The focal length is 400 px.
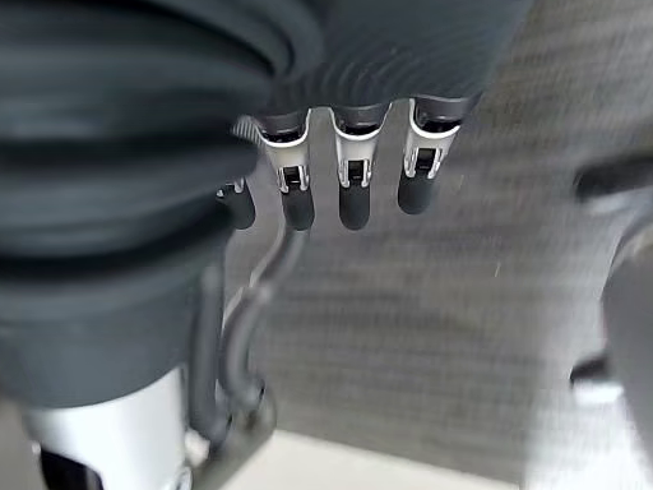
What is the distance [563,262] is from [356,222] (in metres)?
0.50

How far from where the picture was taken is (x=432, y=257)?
2.227ft

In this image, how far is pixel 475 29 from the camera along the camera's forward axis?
0.280 feet

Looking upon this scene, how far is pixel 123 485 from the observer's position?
0.242ft

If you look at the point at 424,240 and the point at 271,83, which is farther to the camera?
the point at 424,240

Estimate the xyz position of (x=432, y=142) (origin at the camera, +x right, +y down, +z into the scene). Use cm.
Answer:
(4.2, -4.0, 15.9)

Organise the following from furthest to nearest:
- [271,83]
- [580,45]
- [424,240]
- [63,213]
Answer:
[424,240] → [580,45] → [271,83] → [63,213]

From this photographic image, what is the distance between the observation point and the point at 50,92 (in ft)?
0.15

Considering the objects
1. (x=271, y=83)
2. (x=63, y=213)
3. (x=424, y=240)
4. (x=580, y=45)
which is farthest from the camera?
(x=424, y=240)

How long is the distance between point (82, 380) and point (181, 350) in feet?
0.06

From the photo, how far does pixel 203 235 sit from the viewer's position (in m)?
0.07

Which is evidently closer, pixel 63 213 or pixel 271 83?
pixel 63 213

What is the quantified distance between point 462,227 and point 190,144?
62.6 centimetres

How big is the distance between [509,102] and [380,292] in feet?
1.21

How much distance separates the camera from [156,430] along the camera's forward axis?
0.250 feet

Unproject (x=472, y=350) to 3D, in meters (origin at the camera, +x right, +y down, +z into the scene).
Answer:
(0.255, 0.184, 0.690)

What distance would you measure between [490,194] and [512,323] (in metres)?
0.21

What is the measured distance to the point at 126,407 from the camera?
0.07m

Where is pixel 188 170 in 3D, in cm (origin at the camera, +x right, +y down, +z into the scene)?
(-2.1, -1.1, 6.3)

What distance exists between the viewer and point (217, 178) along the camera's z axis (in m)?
0.07

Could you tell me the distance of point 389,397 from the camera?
2.591 feet

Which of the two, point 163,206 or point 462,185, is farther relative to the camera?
point 462,185

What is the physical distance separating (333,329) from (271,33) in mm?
777
